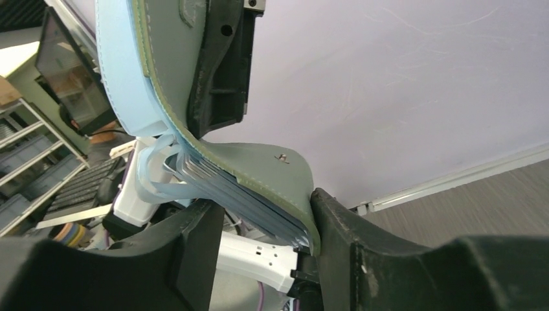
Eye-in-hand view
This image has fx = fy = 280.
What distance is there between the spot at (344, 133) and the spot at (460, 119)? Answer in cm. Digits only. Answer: 25.6
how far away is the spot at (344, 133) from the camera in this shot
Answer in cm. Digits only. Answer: 67.3
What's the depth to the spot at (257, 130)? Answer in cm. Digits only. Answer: 69.4
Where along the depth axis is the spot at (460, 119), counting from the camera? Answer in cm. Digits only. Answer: 62.3
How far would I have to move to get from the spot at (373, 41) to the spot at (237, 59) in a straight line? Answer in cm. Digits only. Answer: 45.7
